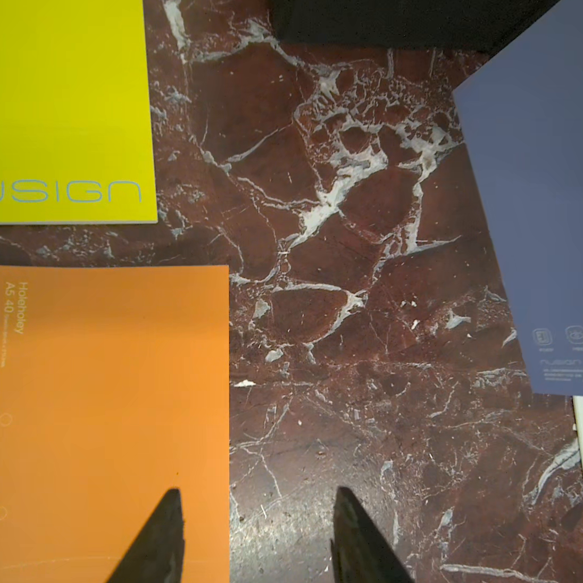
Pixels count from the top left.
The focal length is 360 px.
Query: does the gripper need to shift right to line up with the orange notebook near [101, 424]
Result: no
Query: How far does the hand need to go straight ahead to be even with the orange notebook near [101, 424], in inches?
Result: about 3.7 inches
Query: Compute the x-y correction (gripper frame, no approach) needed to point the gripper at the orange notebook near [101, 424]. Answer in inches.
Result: left: 3.5 inches, down: 2.6 inches
